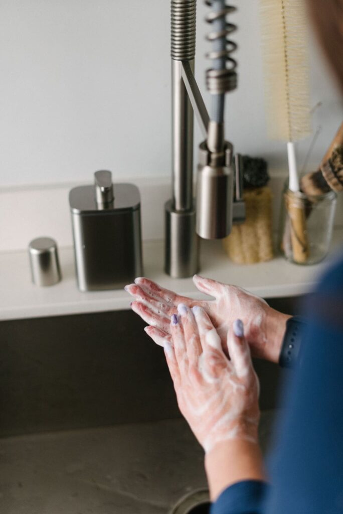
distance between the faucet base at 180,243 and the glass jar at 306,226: 6.6 inches
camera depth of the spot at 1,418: 48.2 inches
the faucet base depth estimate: 45.9 inches
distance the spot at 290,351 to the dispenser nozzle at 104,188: 12.0 inches
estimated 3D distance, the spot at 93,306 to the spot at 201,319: 7.0 inches
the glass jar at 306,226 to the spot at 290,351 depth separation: 8.2 inches
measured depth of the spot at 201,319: 40.4 inches
